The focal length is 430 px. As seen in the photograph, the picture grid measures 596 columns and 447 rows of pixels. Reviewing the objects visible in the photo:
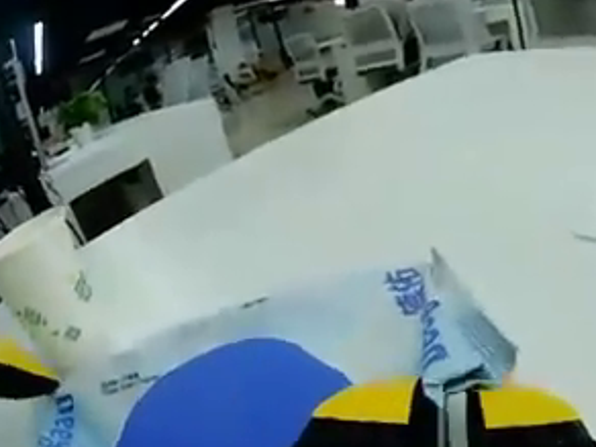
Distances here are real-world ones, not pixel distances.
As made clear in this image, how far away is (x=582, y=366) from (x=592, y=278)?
0.175 feet

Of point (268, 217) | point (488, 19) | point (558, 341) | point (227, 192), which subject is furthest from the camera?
point (488, 19)

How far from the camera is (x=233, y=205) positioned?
418 mm

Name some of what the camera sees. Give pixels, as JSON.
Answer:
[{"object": "pack", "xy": [217, 435]}, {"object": "paper cup", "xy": [45, 272]}]

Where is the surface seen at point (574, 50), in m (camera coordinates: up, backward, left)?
(0.313, -0.605, -0.478)

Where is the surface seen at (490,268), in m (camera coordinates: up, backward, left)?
(-0.024, -0.197, -0.094)

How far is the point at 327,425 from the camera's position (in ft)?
0.282

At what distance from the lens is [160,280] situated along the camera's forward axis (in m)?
0.320

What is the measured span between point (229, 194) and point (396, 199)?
205 millimetres

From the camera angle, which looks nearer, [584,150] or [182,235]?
[584,150]

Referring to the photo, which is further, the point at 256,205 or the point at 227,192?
the point at 227,192

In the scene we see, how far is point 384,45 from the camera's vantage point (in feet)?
9.718

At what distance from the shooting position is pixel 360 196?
13.03 inches

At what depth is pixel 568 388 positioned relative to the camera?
12.1cm

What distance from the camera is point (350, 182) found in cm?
36.6

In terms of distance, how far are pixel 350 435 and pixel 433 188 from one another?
24.5cm

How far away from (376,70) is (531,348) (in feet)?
10.607

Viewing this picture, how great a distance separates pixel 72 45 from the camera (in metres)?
4.585
